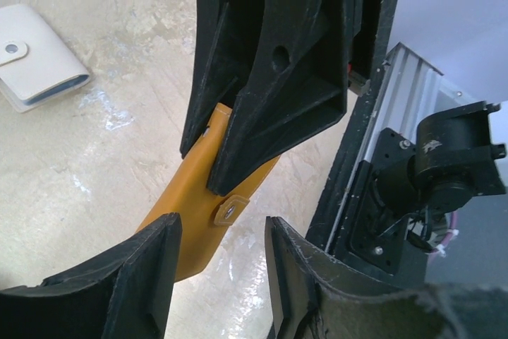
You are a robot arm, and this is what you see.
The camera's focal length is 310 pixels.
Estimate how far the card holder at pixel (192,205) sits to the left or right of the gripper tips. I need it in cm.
1.6 cm to the left, approximately.

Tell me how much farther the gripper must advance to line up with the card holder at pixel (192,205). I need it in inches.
Still 0.4 in.

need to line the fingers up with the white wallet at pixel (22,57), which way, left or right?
Left, as far as I can tell.

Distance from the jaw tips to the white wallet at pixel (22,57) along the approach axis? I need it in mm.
About 199 mm, forward only.

